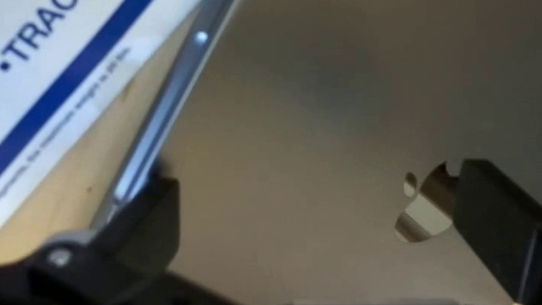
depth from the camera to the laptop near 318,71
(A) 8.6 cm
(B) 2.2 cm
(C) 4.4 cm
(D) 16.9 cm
D
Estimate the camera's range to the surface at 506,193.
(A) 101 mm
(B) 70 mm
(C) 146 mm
C
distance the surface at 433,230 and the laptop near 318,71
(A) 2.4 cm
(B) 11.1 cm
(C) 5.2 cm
B
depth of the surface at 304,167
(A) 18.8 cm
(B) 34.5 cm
A
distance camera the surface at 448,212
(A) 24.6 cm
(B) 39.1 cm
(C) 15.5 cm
A
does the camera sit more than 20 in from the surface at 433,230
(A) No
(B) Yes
A
